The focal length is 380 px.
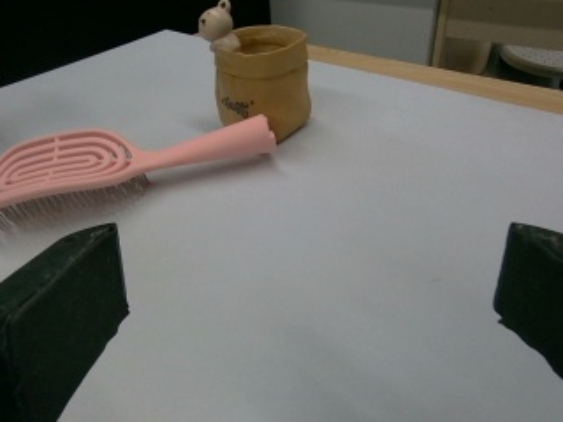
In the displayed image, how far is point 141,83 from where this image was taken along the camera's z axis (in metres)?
0.471

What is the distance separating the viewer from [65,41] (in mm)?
897

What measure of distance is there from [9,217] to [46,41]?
0.793m

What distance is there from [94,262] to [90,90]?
0.469 metres

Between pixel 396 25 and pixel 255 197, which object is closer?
pixel 255 197

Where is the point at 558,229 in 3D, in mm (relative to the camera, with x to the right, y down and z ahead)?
(161, 11, 224)

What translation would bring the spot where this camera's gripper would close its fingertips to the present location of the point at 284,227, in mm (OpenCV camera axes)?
(-5, 4, 135)

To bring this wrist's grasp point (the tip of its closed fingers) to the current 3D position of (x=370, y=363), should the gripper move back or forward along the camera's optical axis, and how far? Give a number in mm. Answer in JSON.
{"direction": "forward", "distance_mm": 61}

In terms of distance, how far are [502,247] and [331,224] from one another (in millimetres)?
98

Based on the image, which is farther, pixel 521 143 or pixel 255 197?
pixel 521 143

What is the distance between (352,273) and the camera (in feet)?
0.703

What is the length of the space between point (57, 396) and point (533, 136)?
0.347 meters

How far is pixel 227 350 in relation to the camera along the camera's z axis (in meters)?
0.185

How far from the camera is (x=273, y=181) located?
0.287 m

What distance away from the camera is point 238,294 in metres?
0.210

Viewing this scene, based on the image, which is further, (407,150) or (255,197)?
(407,150)

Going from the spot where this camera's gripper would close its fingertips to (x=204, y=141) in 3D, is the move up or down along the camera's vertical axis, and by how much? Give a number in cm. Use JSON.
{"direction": "up", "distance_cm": 5.9}

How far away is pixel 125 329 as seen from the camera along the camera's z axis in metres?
0.198

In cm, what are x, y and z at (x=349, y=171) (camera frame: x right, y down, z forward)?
(5.1, -3.0, 28.9)

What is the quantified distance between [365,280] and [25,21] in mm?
982

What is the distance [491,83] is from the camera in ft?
1.396

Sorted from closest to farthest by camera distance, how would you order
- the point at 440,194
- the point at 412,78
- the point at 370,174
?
1. the point at 440,194
2. the point at 370,174
3. the point at 412,78

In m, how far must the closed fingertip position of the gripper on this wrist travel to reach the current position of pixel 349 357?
0.092

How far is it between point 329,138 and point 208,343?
20.6 cm

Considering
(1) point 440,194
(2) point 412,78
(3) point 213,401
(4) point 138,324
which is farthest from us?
(2) point 412,78

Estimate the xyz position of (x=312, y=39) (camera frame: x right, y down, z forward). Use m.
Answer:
(0.131, -0.730, 1.626)

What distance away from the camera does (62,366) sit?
6.9 centimetres
